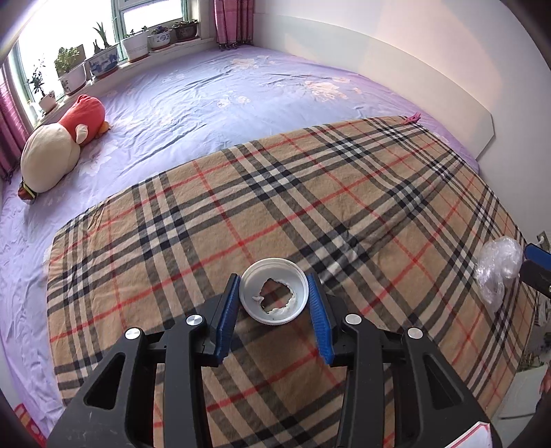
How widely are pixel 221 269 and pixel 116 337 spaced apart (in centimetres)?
9.3

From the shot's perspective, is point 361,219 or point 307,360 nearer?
point 307,360

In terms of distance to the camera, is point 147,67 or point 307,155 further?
point 147,67

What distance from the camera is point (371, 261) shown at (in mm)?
136

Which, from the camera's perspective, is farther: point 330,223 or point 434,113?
point 434,113

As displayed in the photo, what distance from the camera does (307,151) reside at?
0.675 feet

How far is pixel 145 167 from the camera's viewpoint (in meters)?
0.523

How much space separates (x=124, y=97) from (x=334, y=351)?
4.543ft

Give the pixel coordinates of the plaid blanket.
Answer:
(345, 193)

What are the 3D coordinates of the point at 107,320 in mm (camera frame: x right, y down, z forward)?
(-119, 67, 105)

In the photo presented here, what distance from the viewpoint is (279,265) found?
0.123m

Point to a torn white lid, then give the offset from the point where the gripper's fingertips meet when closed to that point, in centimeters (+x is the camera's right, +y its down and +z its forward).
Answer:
(273, 292), offset (0.0, 0.5, -0.6)

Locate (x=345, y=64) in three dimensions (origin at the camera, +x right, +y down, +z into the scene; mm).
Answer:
(426, -967, 941)

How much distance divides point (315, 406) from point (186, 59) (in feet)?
5.636

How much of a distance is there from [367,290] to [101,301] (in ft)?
0.629

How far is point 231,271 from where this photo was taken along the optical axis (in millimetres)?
132

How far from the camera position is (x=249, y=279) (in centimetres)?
12.0

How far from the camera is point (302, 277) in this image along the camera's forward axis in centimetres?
12.0

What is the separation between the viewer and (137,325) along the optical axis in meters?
0.107
